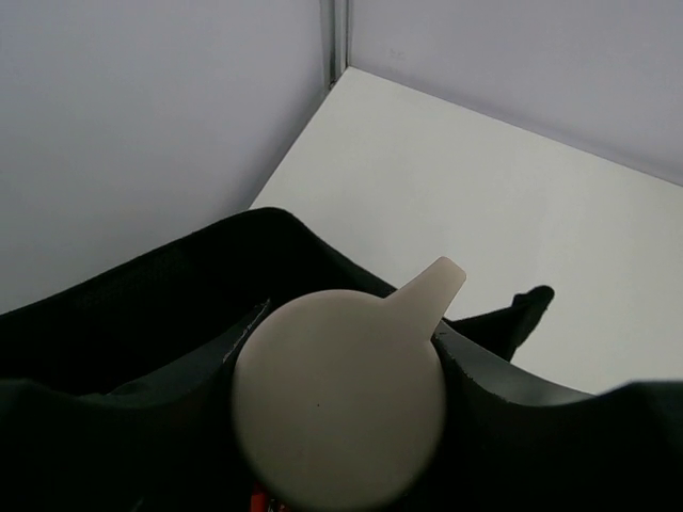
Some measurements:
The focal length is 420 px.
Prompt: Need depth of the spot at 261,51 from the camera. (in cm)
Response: 42.0 centimetres or so.

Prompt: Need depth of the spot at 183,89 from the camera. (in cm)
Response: 33.8 centimetres or so.

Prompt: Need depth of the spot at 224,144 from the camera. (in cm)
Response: 42.8 centimetres or so.

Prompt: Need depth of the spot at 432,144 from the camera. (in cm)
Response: 52.4 centimetres or so.

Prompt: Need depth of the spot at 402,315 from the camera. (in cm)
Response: 9.7 centimetres or so.

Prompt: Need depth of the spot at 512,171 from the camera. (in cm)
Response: 50.8 centimetres or so.

